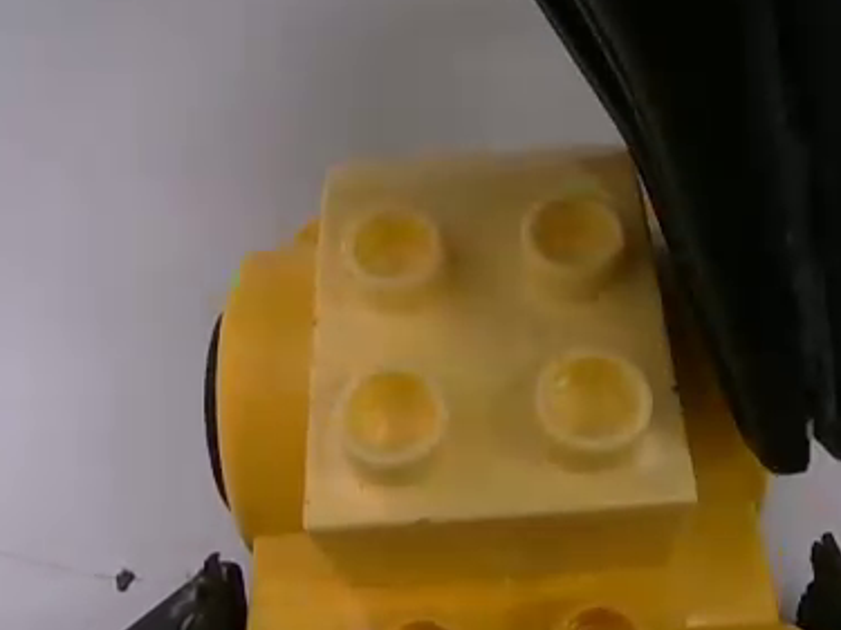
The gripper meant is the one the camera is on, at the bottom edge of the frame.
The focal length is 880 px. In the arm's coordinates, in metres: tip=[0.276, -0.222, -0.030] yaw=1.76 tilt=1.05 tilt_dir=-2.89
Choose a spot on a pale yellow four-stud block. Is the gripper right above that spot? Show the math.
Pale yellow four-stud block: pixel (485, 312)
Going straight down, the gripper lands at: (514, 613)
Offset right in the image ≈ 0.000 m
Offset up in the image ≈ 0.021 m
Image right, in the arm's axes = (cos(yaw), sin(yaw)) = (cos(1.76), sin(1.76)) = (-0.188, 0.982)
Image up, in the arm's axes = (-sin(yaw), cos(yaw)) = (-0.982, -0.188)
Move = offset right * image right + offset up * image up = 0.000 * (-0.188, 0.982) + 0.021 * (-0.982, -0.188) = (-0.021, -0.004) m
Target = tip + move = (0.276, -0.222) + (-0.021, -0.004) = (0.255, -0.226) m
Length of the move = sqrt((-0.021)^2 + (-0.004)^2) = 0.021 m
Lined up (within 0.02 m)? 0.021 >= 0.02, so no
